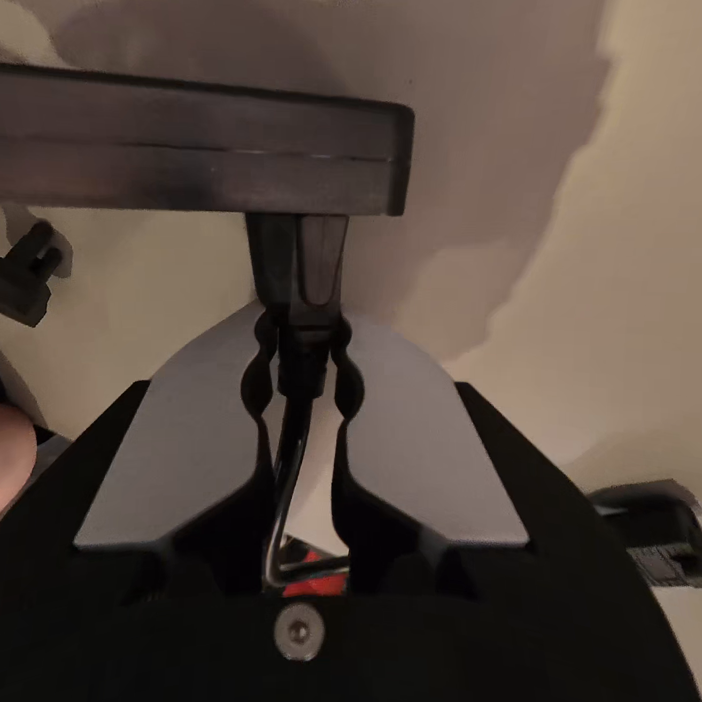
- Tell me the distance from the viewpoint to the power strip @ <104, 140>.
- Approximately 7.2 cm
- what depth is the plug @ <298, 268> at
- Approximately 10.3 cm
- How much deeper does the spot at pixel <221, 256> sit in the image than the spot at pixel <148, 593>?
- Approximately 11.1 cm
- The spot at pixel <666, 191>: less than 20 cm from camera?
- Yes
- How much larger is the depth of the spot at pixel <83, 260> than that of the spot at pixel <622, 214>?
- Approximately 6.8 cm
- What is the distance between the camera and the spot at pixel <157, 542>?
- Approximately 6.2 cm
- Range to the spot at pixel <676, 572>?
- Approximately 20.9 cm
